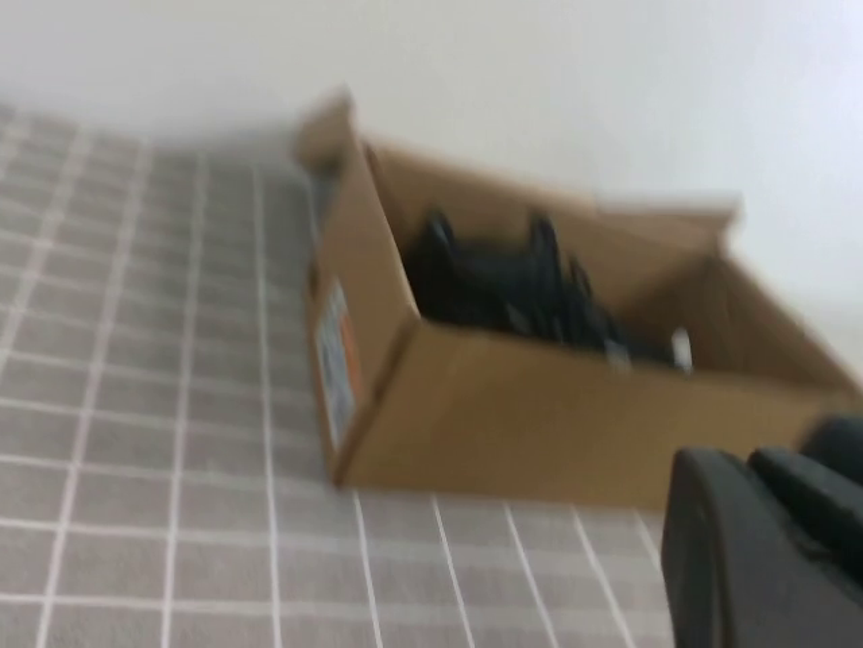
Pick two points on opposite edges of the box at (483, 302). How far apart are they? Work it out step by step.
Physical size ≈ 33.5 cm
Endpoints: (308, 289), (799, 327)
Size in pixels = √((799 − 308)² + (327 − 289)²) = 492 px
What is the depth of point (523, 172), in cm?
79.5
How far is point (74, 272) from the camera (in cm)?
52.8
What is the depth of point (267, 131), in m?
0.728
